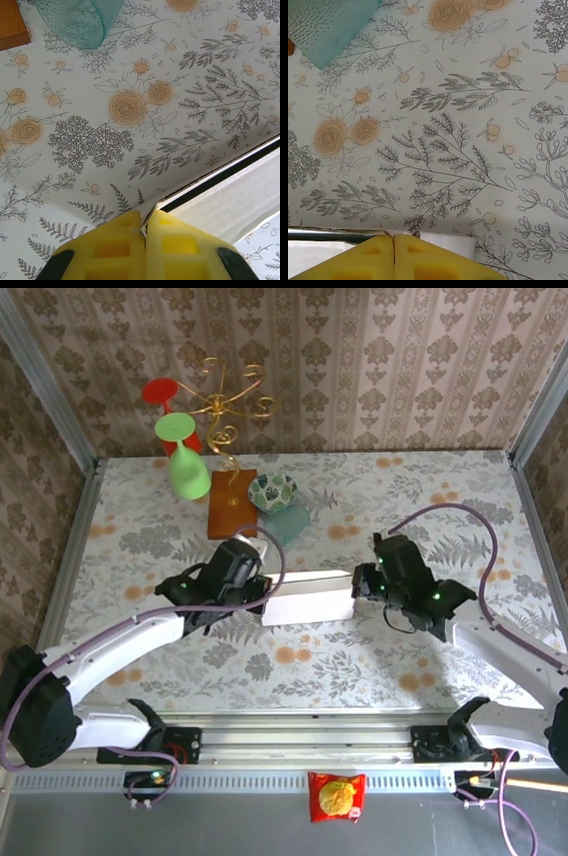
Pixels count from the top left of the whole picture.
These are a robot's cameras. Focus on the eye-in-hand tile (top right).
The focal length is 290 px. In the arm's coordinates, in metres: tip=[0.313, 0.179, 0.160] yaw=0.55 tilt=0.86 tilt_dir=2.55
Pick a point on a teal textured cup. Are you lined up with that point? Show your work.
Teal textured cup: pixel (325, 12)
Where the gripper would land, going straight down: (476, 242)
Gap right in the image ≈ -0.103 m
Gap up in the image ≈ 0.203 m
Image right, in the arm's axes = (cos(yaw), sin(yaw)) = (cos(0.55), sin(0.55)) = (0.853, 0.523)
Image up, in the arm's axes = (-sin(yaw), cos(yaw)) = (-0.523, 0.853)
Move = gap right × image right + gap up × image up = -0.103 × (0.853, 0.523) + 0.203 × (-0.523, 0.853) = (-0.194, 0.119) m
New position = tip + move = (0.313, 0.179) + (-0.194, 0.119) = (0.119, 0.298) m
Distance to move = √((-0.194)² + 0.119²) = 0.228 m
Lined up (within 0.02 m)? 0.228 ≥ 0.02, so no
